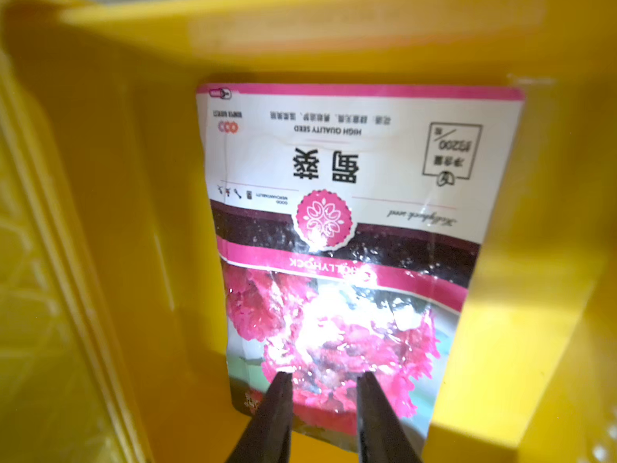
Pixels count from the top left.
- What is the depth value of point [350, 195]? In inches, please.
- approx. 3.9 inches
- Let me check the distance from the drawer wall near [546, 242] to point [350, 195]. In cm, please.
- approx. 6.7 centimeters
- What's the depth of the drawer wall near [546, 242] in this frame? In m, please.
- approx. 0.087 meters
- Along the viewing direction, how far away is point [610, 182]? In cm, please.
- approx. 7.5 centimeters
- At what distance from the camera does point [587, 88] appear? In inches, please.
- approx. 2.8 inches
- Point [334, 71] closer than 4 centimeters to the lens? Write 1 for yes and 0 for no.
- 0
